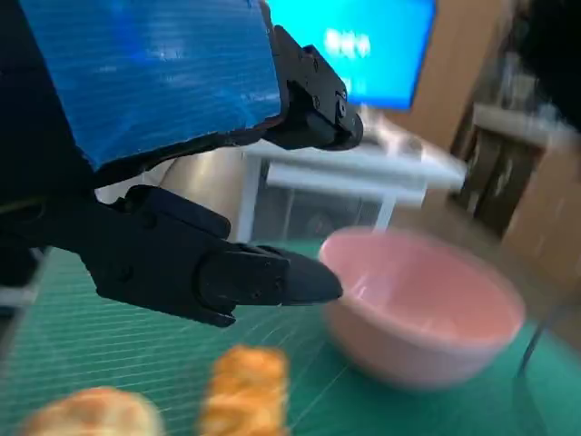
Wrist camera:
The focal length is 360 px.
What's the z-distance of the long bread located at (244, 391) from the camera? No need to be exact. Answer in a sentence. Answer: Relative to the camera, the long bread located at (244, 391) sits at a depth of 26 centimeters.
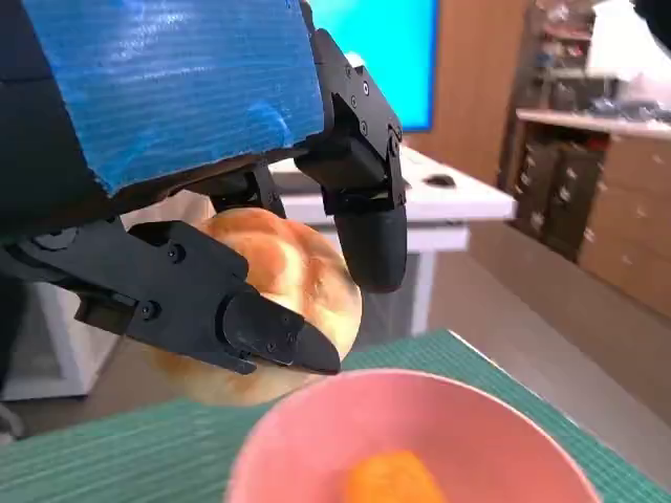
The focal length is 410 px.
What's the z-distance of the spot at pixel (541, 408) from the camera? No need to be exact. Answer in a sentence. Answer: Relative to the camera, the spot at pixel (541, 408) sits at a depth of 42 centimeters.
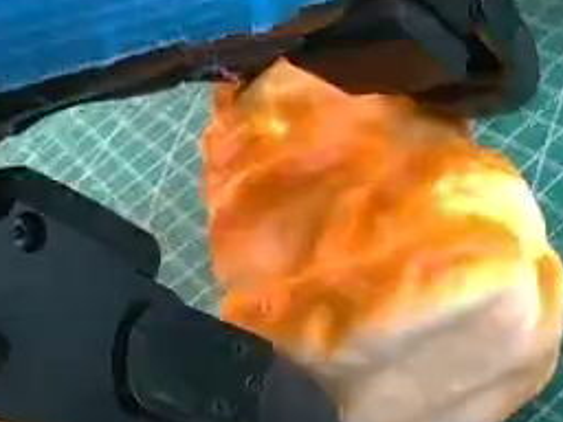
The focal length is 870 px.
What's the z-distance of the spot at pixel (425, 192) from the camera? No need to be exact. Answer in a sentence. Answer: Relative to the camera, the spot at pixel (425, 192) sits at a depth of 14 centimeters.
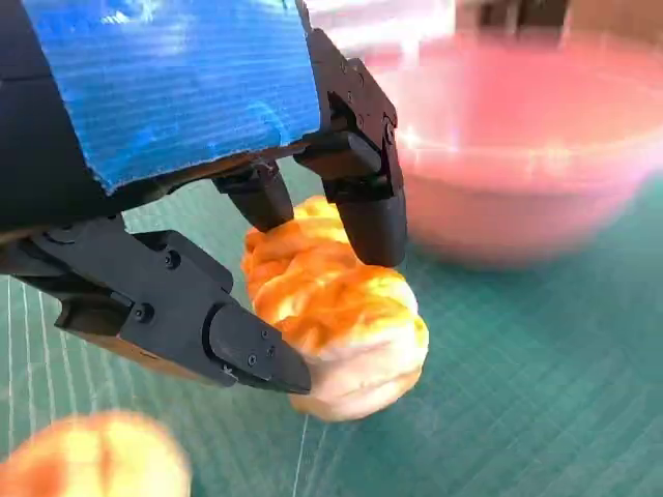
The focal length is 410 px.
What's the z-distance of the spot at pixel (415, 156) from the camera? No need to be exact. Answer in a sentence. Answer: Relative to the camera, the spot at pixel (415, 156) sits at a depth of 20 centimeters.
